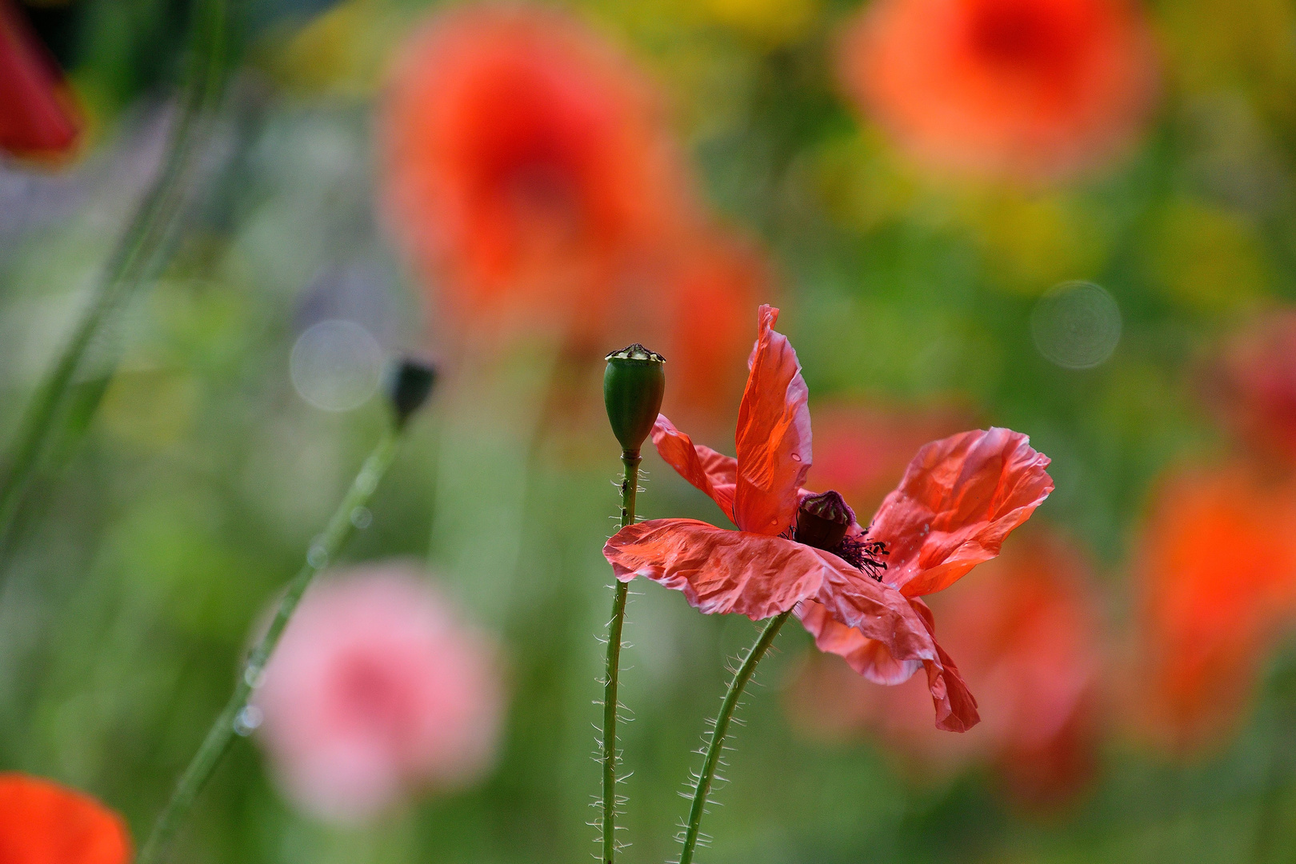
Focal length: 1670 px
the green seed pod seen at (634, 393) z-depth:
9.4 inches
distance from camera to the crinkled red petal seen at (773, 433):
9.9 inches
lens-to-spot at pixel (768, 569) distance:
9.3 inches
